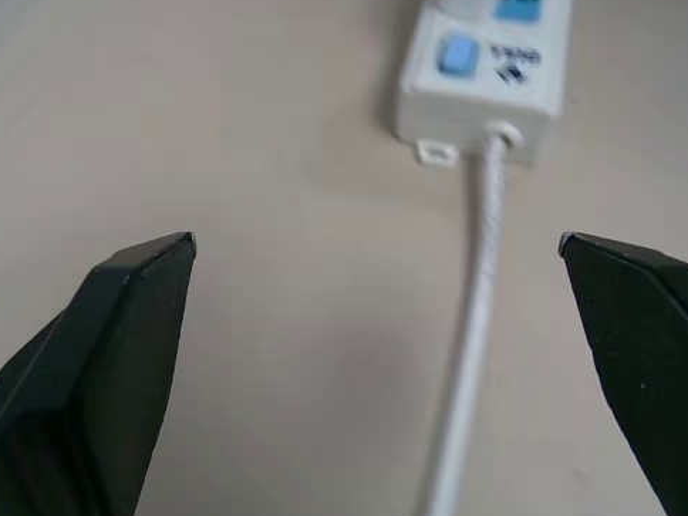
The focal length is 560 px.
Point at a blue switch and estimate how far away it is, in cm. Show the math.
Position in the image: (459, 49)
Endpoints: (440, 52), (476, 58)
Span in pixels = sqrt((476 - 440)^2 + (58 - 52)^2) = 36 px
Physical span: about 1.3 cm
Depth = focal length * physical span / span in pixels = 560 * 1.3 / 36 = 20.2 cm
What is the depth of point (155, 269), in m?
0.081
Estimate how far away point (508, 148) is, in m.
0.214
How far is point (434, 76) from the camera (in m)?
0.204
